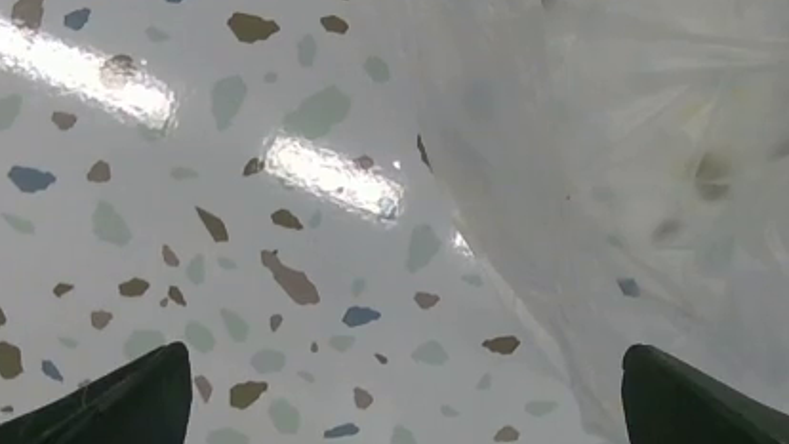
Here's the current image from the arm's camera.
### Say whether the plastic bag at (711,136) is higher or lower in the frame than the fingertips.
Higher

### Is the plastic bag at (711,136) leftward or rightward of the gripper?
Right

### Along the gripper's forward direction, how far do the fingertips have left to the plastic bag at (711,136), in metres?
Approximately 0.144 m

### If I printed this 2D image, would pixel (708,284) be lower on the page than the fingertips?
No

